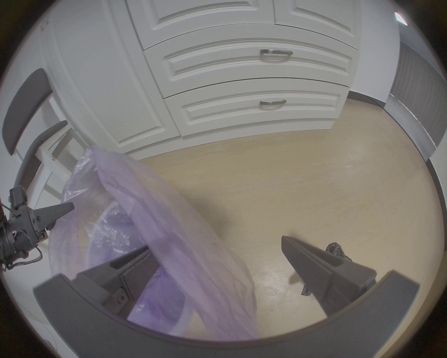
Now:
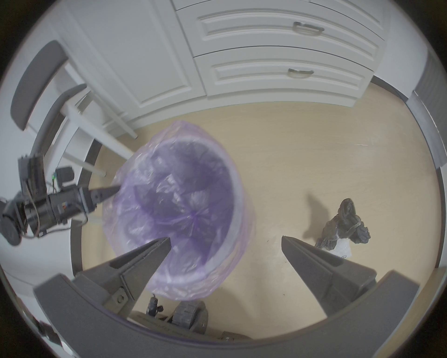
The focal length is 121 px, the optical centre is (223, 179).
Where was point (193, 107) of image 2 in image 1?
[169, 147]
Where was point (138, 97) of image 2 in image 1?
[115, 137]
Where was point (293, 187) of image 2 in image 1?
[273, 230]
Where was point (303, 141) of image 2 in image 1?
[282, 175]
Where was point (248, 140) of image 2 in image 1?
[222, 181]
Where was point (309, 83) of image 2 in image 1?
[283, 113]
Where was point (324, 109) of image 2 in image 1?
[301, 136]
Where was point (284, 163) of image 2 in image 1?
[262, 202]
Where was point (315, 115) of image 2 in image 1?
[293, 145]
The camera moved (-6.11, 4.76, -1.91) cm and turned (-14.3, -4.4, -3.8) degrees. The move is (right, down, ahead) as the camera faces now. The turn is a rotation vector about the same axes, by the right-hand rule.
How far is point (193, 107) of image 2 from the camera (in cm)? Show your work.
Match in image 1: (169, 147)
Lens distortion: too large to triangulate
Depth by eye ≈ 54.2 cm
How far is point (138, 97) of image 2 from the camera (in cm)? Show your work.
Match in image 1: (115, 137)
Lens distortion: too large to triangulate
Depth by eye ≈ 43.3 cm
